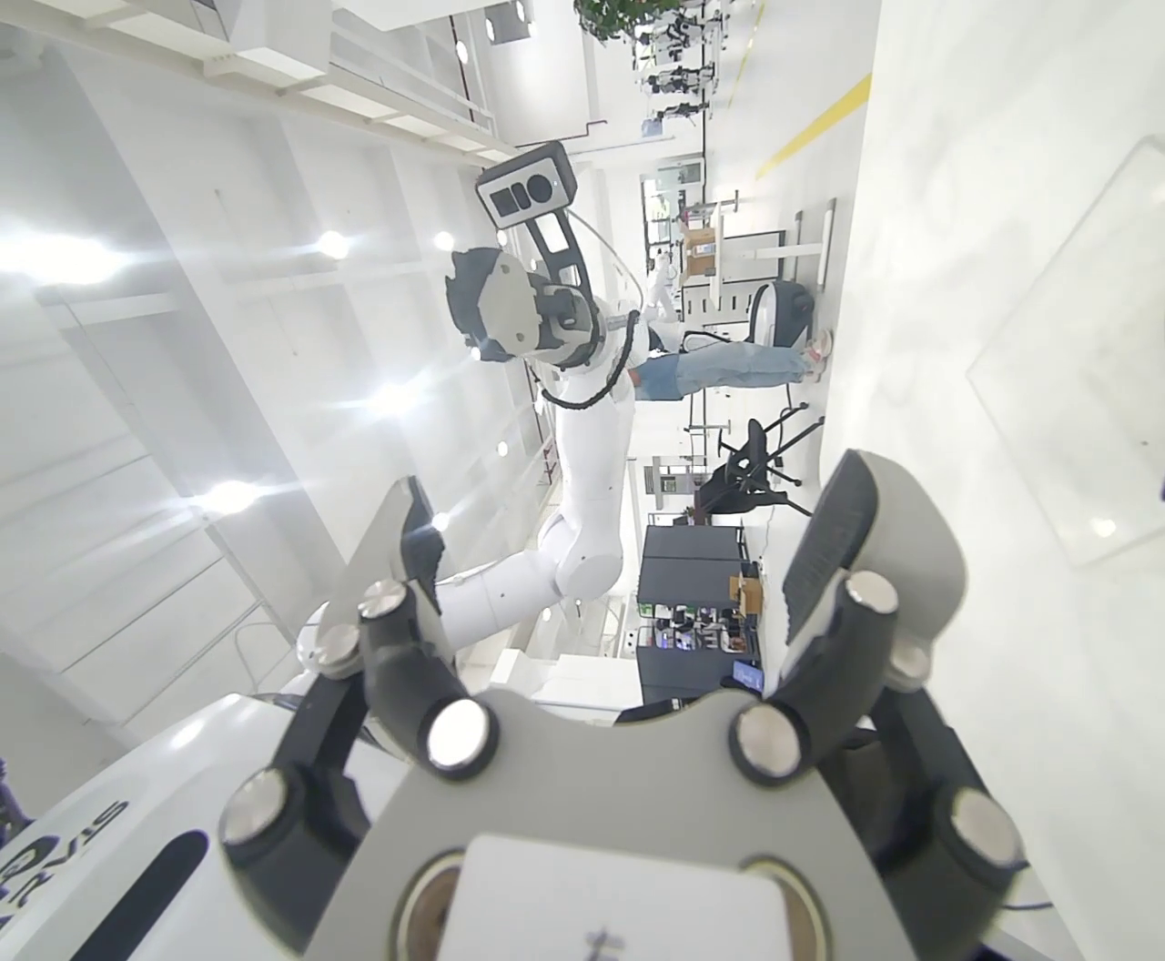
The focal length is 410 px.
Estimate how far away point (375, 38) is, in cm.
442.9
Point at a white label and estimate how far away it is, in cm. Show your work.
Position in the image: (619, 900)
Edge pixels: (453, 898), (785, 898)
Apparent span = 785 − 453 = 332 px
Real span ≈ 3.7 cm
Distance from the camera = focal length × real span / apparent span = 410 × 3.7 / 332 = 4.6 cm
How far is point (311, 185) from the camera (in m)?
4.194
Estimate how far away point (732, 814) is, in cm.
5.4
